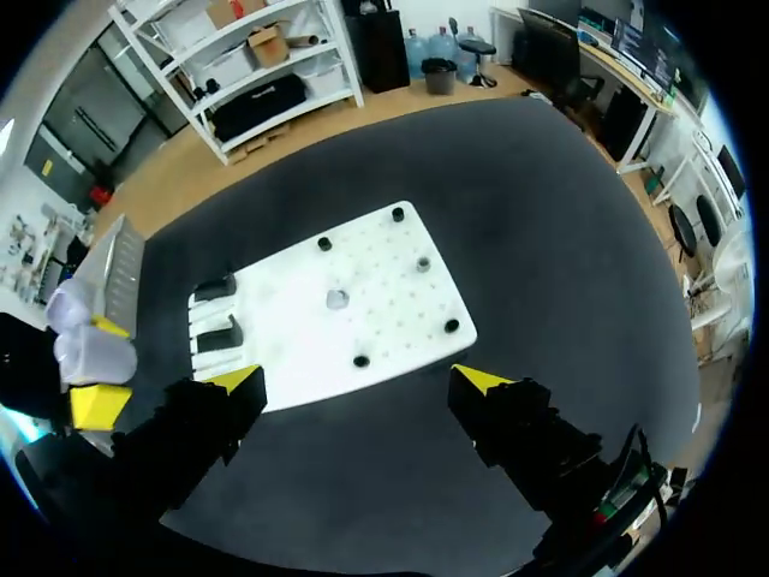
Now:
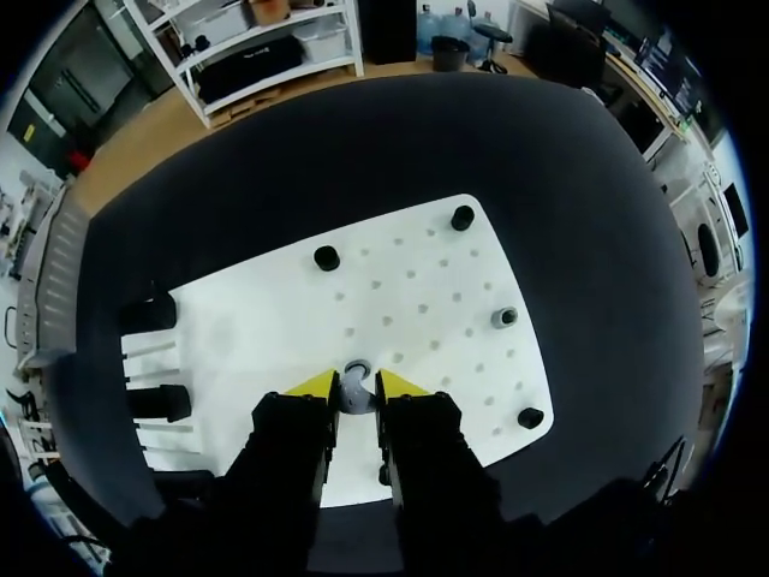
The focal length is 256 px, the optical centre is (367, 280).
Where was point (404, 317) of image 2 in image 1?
[366, 271]
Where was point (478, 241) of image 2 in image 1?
[409, 226]
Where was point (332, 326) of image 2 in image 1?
[327, 279]
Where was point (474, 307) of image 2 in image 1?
[406, 262]
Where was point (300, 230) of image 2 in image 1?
[310, 233]
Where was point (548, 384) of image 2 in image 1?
[469, 309]
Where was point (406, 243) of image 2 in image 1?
[367, 232]
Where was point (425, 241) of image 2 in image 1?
[377, 229]
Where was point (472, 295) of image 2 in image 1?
[405, 255]
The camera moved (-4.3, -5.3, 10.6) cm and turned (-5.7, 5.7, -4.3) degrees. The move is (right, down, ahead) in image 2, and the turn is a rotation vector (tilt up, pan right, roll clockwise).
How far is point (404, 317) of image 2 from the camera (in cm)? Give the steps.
In image 1: (366, 271)
Lens distortion: small
Without the rotation = (366, 271) rotated by (5.7, -5.7, 4.3) degrees = (342, 244)
Parallax in y = 244 − 317 = -73 px
Pixels from centre = 244 − 280 = -36 px
Depth = (focal length × move down − pixels from centre × move ahead) ÷ parallax = (256 × (-5.3) − (-36) × 10.6) ÷ (-73) = (-1356.8 − (-381.6)) ÷ (-73) = -975.2 ÷ (-73) = 13.4 cm
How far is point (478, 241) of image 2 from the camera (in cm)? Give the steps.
In image 1: (409, 226)
Lens distortion: too large to triangulate
Depth by eye ≈ 13.9 cm
